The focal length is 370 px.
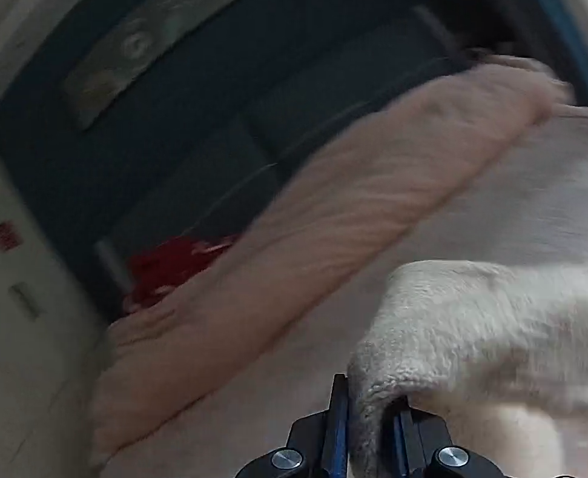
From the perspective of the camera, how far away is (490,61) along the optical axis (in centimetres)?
101.8

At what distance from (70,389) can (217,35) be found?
5.825 ft

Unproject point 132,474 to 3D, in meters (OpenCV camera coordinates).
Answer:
(-0.404, 0.515, 0.692)

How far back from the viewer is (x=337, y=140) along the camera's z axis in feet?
3.894

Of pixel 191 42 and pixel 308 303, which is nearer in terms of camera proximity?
pixel 308 303

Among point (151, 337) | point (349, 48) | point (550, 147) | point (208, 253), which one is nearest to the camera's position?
point (550, 147)

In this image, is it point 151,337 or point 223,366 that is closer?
point 223,366

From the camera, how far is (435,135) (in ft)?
2.978

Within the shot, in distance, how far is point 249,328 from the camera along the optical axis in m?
0.811

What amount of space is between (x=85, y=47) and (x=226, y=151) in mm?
1085

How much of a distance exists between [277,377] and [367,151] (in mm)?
678

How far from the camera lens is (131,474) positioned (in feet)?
2.268

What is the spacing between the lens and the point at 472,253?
1.843ft

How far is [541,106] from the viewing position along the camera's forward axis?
2.837 feet

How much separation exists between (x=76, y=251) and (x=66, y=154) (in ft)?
1.712

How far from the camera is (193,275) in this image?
4.067 ft

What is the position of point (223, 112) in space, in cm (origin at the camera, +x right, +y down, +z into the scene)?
(-33.1, -56.9, 162.3)

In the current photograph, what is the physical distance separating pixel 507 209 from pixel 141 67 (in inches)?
68.65

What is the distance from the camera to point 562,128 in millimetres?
734

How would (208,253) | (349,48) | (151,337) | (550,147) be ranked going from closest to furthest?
1. (550,147)
2. (151,337)
3. (208,253)
4. (349,48)

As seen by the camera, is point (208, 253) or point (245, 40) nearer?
point (208, 253)

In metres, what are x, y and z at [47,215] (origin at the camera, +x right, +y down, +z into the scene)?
(-1.425, -0.182, 1.818)

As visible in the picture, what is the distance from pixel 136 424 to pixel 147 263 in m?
0.574
